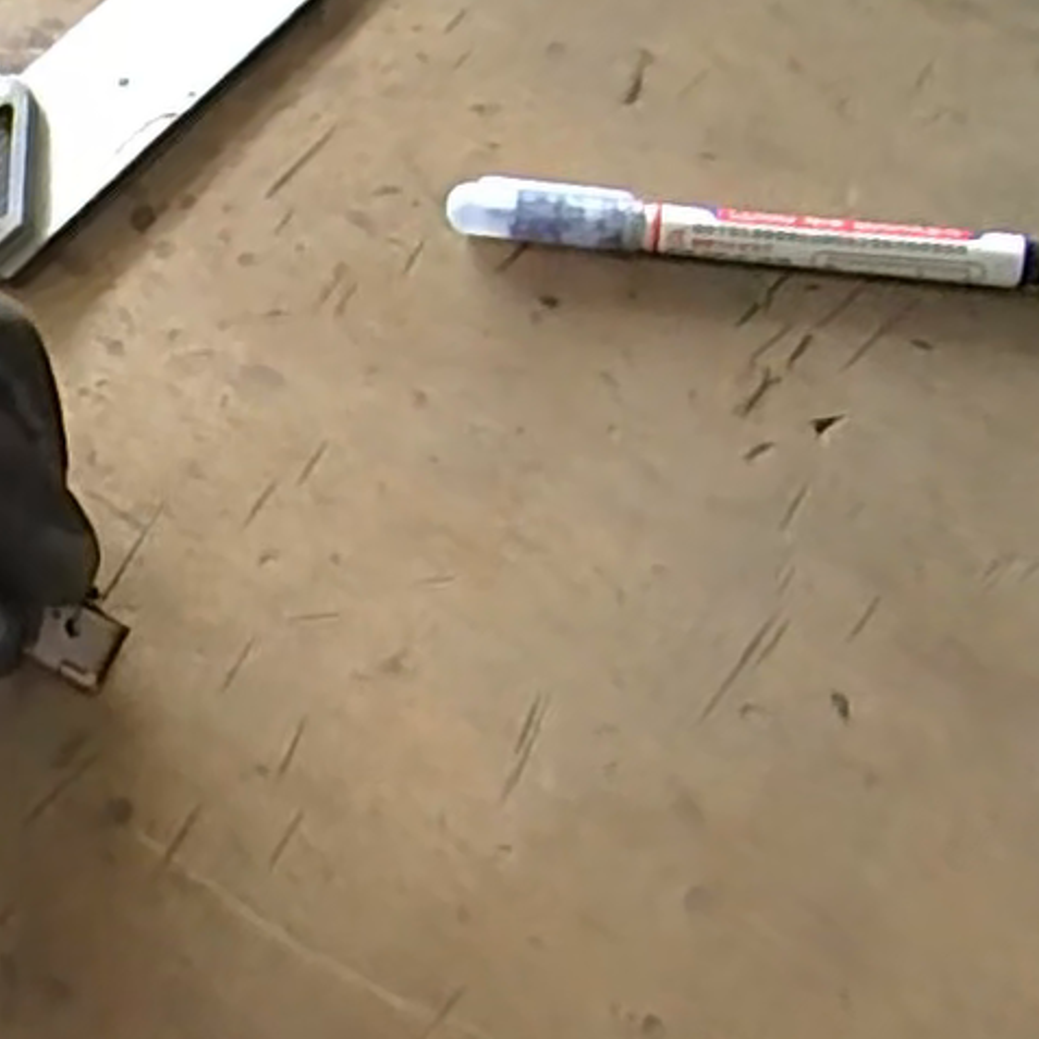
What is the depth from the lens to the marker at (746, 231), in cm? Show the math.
Opposite edges: (446, 202), (1038, 268)
True span across the view ≈ 14.5 cm
Span in the image = √((1038 − 446)² + (268 − 202)²) = 596 px
Focal length ≈ 1460 px
Distance from the camera = focal length × true span / span in the image = 1460 × 14.5 / 596 = 35.5 cm
